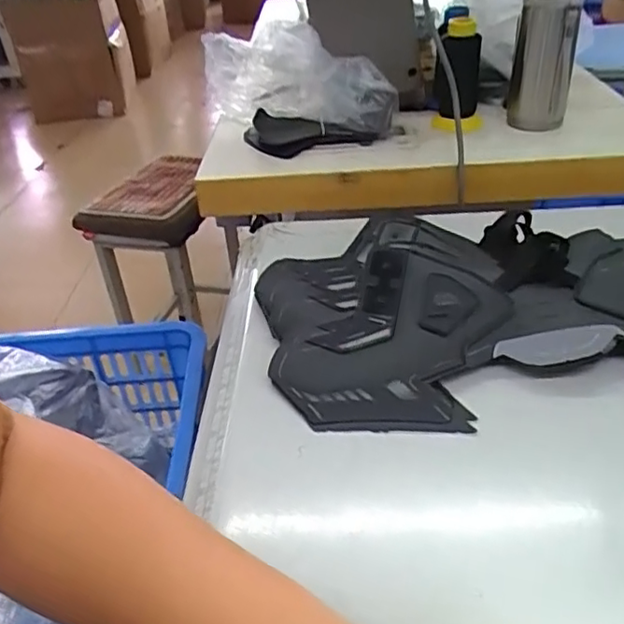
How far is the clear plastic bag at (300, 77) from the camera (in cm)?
79.0
